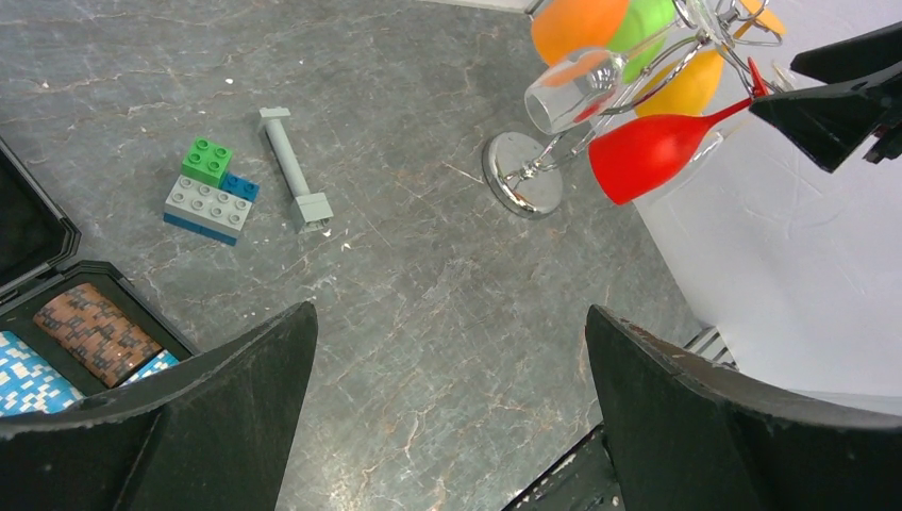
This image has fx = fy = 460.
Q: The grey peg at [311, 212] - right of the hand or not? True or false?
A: False
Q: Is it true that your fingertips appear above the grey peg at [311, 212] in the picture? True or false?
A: False
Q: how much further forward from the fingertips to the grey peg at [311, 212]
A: Around 25.3 cm
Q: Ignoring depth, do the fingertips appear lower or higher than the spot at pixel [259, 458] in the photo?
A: Higher
